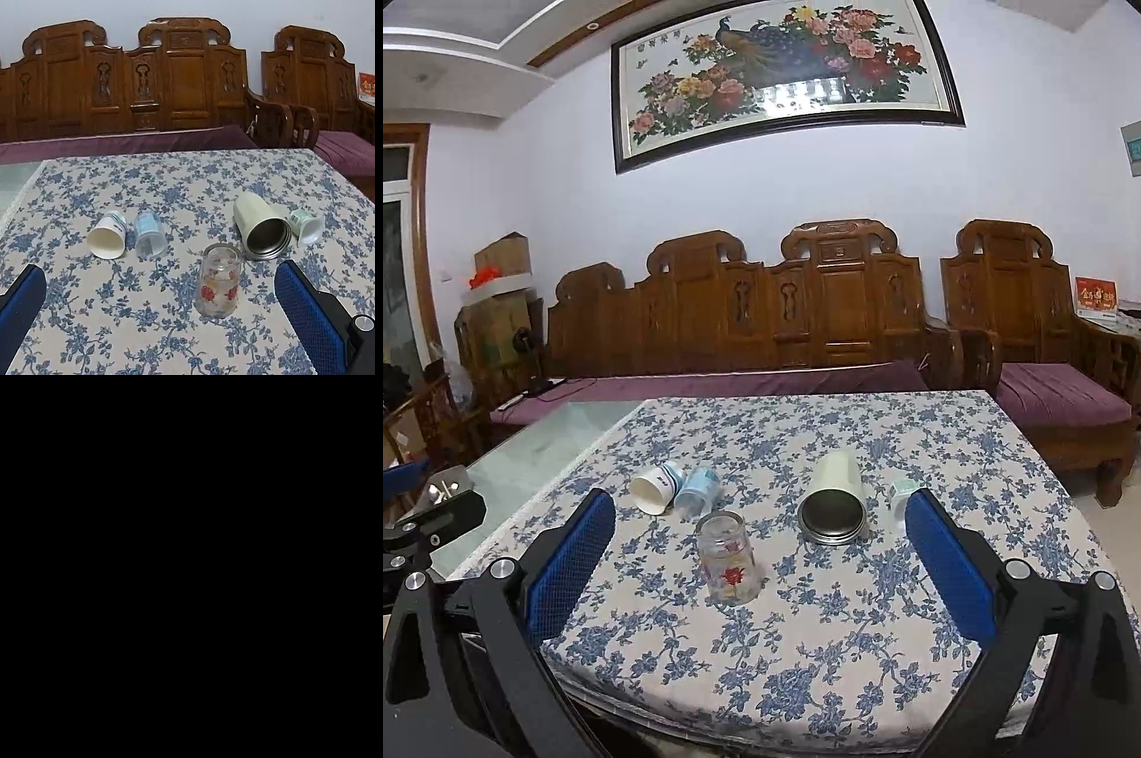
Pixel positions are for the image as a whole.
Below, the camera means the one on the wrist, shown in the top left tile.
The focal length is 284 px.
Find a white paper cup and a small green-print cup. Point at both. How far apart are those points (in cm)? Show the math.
White paper cup: at (109, 233), depth: about 49.7 cm
Small green-print cup: at (306, 225), depth: about 50.1 cm
Gap in the image plane: about 37.7 cm
Depth gap = 50.1 - 49.7 = 0.4 cm
Total distance = sqrt(gap in the image plane^2 + depth gap^2) = sqrt(37.7^2 + 0.4^2) = 37.7 cm
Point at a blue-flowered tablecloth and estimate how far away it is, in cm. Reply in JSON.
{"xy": [162, 356], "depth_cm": 33.4}
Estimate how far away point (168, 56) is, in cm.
147.6
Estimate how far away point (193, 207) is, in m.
0.663
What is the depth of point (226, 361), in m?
0.319
